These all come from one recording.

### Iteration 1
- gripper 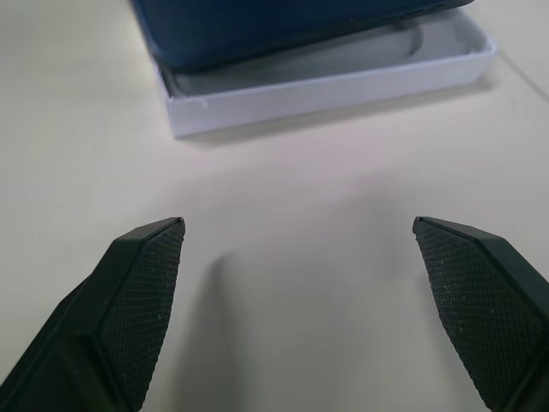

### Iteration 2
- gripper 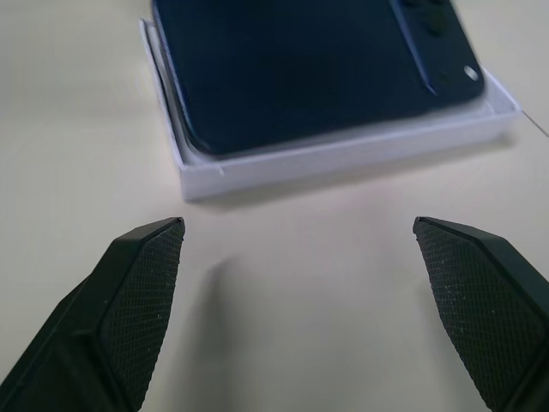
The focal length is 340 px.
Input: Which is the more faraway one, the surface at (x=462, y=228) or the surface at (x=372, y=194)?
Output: surface at (x=372, y=194)
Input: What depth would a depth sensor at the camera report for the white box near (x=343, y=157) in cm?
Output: 15.1
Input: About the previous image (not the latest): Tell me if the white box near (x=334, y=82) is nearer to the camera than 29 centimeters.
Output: yes
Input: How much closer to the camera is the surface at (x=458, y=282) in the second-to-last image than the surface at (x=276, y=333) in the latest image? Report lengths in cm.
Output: 3.4
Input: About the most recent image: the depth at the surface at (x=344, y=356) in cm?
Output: 11.0
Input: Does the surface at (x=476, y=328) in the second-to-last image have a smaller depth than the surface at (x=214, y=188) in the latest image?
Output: yes
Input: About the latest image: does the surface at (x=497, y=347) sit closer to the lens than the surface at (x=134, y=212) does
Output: yes
